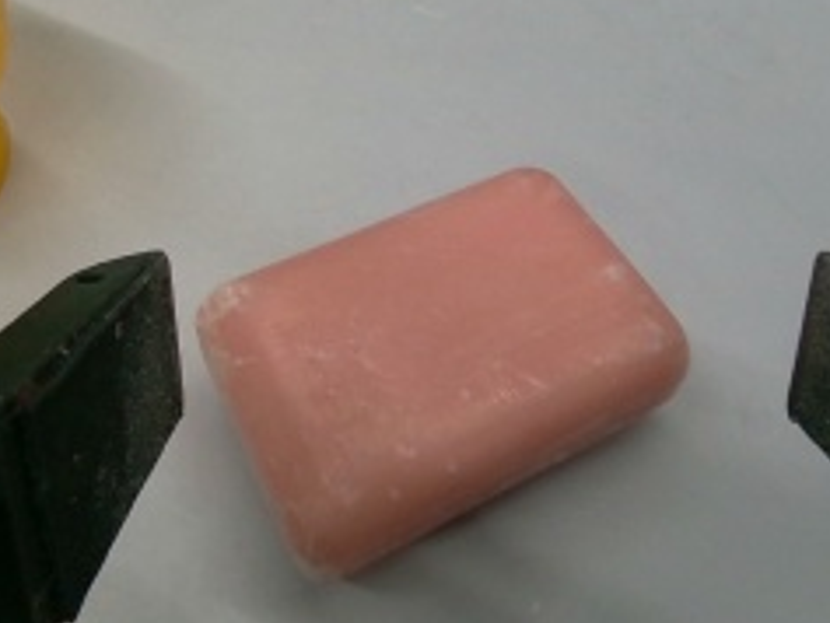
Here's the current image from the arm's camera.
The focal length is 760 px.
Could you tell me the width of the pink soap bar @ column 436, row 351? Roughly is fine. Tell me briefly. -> Close to 0.05 m.
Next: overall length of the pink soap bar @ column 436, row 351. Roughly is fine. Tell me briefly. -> Estimated 0.07 m.
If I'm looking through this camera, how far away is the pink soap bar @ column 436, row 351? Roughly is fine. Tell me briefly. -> 0.13 m.
